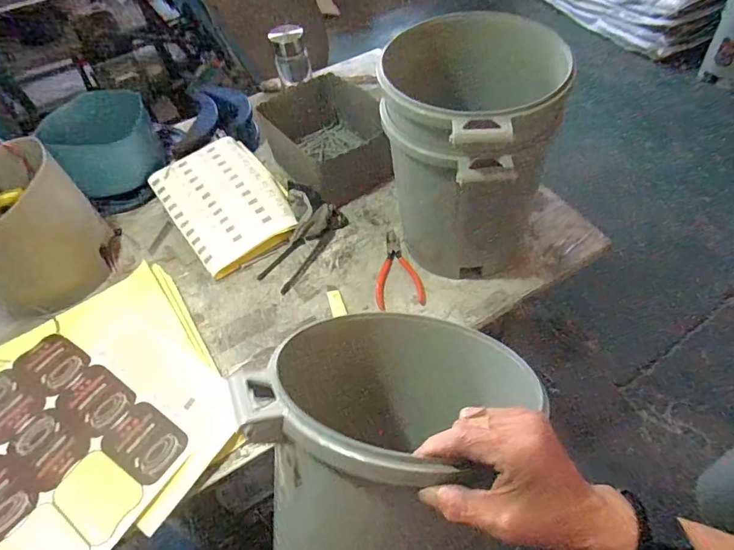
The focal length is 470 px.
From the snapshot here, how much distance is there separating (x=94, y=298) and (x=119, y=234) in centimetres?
14.9

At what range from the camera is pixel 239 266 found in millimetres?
829

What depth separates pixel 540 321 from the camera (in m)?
1.346

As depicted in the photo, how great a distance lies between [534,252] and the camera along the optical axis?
0.771 meters

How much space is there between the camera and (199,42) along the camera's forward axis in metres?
2.017

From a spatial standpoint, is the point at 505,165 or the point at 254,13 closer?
the point at 505,165

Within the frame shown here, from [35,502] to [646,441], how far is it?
1261 mm

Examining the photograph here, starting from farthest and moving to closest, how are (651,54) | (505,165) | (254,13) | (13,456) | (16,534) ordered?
1. (651,54)
2. (254,13)
3. (13,456)
4. (16,534)
5. (505,165)

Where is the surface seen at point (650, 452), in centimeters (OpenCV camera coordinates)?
(72.2, 45.2, 114.0)

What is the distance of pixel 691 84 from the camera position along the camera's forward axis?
2058 millimetres

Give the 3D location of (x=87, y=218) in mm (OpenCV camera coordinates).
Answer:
(-467, -95, 821)

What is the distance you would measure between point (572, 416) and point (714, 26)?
1.800 m

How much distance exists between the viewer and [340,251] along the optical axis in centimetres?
83.1

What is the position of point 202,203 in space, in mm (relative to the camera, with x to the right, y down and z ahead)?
(-305, -134, 897)

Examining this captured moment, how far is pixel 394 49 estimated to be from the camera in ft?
2.453

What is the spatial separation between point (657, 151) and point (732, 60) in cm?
47.3

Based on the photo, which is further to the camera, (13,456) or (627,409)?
(627,409)

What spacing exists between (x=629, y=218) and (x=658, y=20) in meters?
0.936

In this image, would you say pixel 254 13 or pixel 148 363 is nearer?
pixel 148 363

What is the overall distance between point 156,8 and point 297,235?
1.712 metres

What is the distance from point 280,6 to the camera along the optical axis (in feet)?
6.044

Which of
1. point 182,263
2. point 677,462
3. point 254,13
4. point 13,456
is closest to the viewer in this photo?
point 13,456

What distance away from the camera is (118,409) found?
671mm
